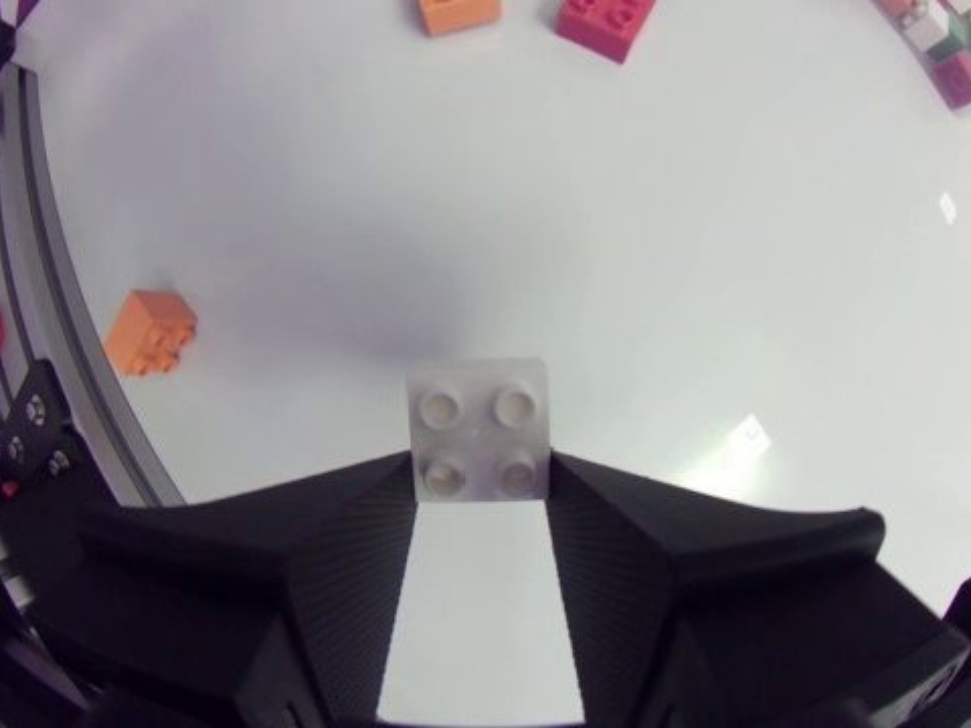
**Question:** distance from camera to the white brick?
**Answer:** Roughly 96 mm

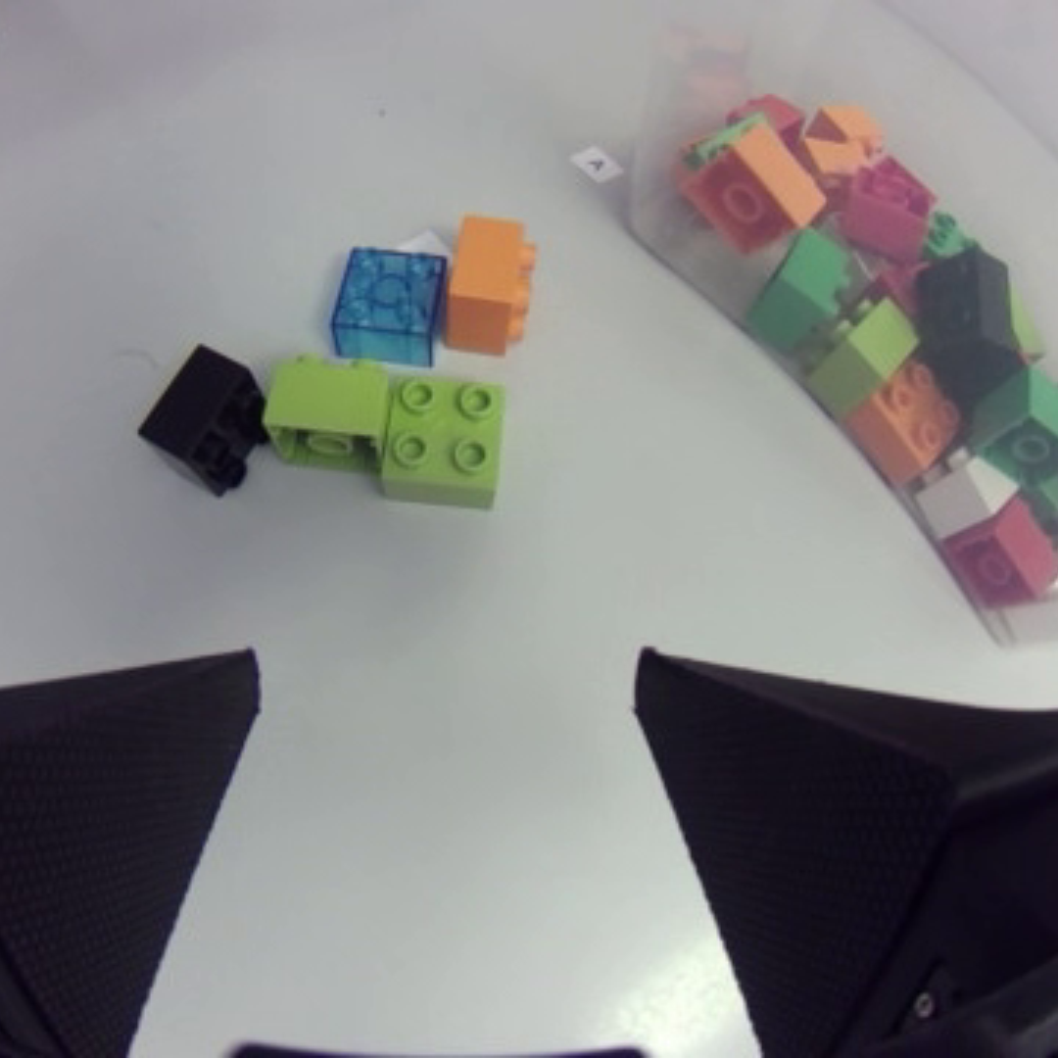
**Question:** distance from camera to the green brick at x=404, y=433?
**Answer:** Roughly 181 mm

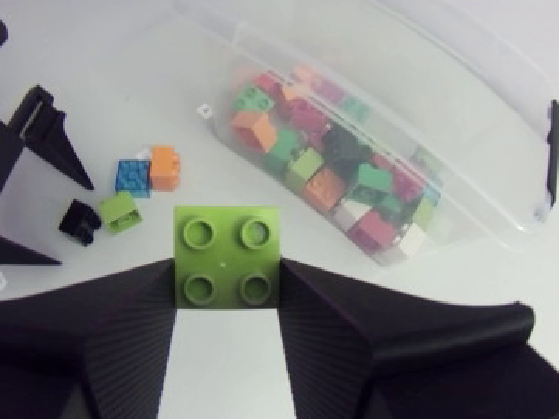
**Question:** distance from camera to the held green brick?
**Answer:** Roughly 95 mm

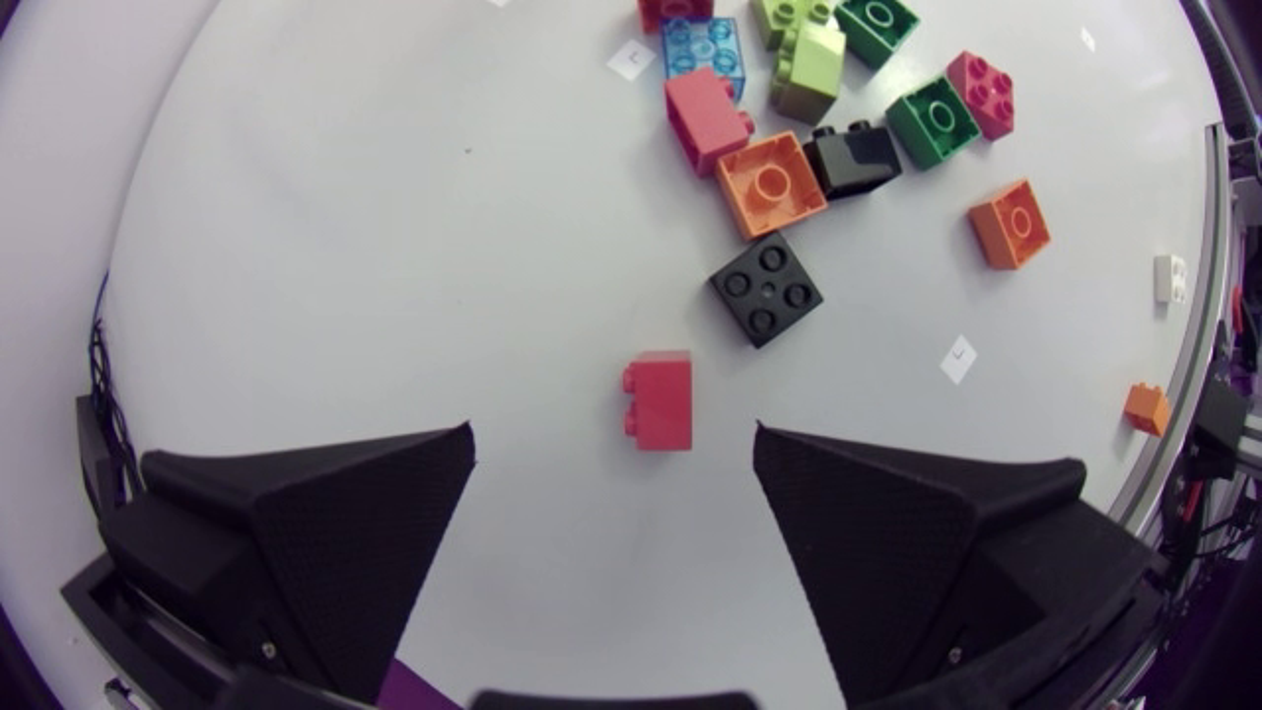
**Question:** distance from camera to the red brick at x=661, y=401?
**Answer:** Roughly 148 mm

